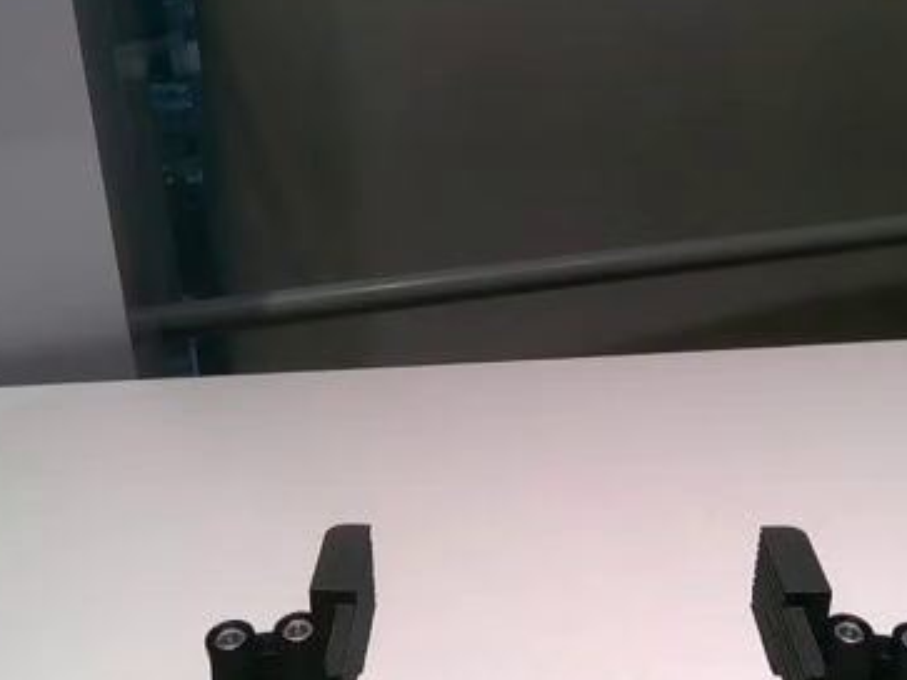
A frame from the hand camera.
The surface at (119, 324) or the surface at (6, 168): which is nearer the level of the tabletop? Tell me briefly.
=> It's the surface at (119, 324).
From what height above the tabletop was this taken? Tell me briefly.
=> The camera is at 0.200m.
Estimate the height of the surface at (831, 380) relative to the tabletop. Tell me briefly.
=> Its height is 0.000m.
